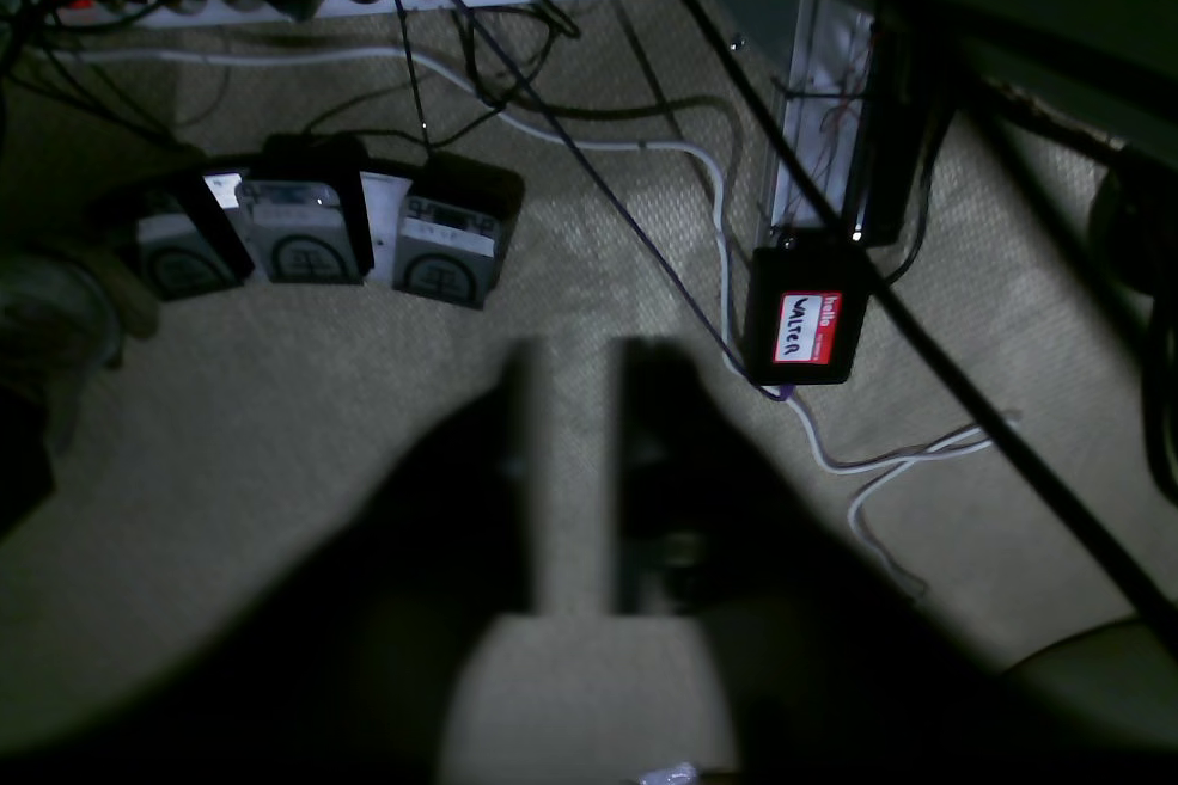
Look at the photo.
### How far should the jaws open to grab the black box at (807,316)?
Best guess: 4.0 in.

